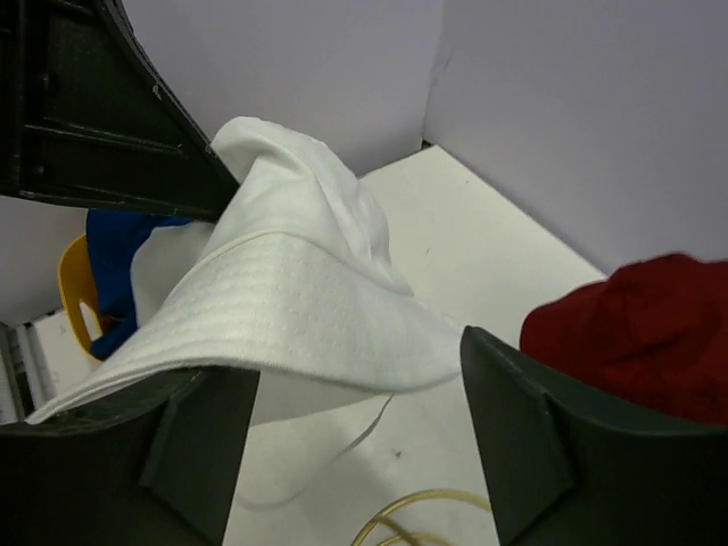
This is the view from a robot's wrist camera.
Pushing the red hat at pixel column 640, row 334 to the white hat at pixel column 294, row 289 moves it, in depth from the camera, closer
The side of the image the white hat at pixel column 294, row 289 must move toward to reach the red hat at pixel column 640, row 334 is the right.
